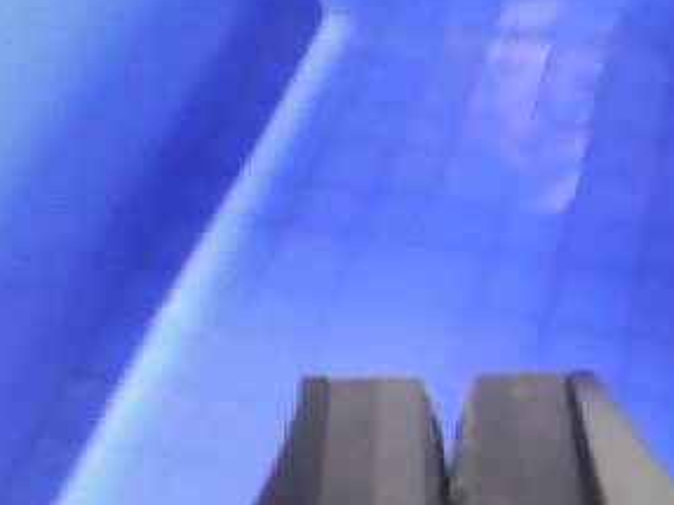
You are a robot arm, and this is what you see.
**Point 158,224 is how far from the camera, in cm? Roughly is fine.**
54

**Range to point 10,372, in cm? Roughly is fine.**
45

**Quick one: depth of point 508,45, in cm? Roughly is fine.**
61

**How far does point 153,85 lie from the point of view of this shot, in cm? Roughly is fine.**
52

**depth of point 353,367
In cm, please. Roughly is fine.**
47

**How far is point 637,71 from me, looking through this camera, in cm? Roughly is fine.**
58

